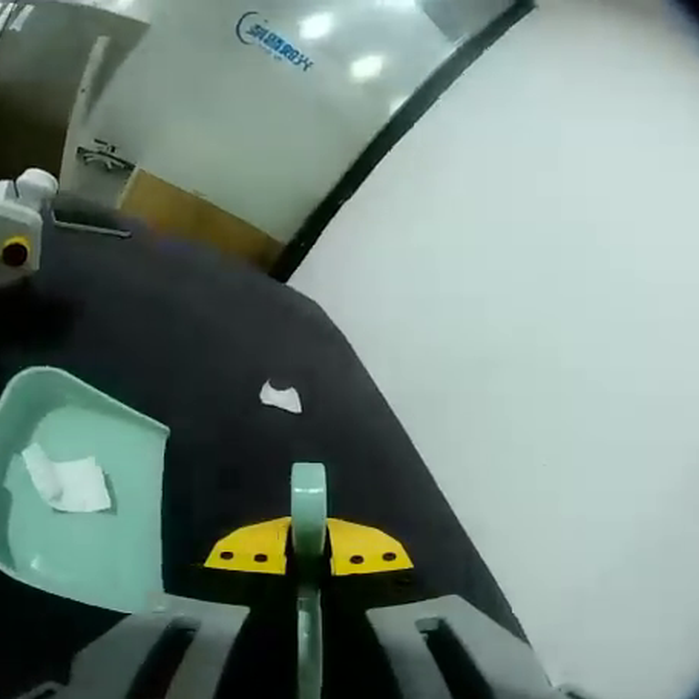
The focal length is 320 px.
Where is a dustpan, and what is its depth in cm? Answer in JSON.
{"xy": [71, 552], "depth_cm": 13.0}
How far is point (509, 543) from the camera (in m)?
0.370
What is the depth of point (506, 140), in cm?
49.9
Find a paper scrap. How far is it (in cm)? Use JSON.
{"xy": [281, 399], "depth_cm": 38.9}
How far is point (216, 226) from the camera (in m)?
0.871
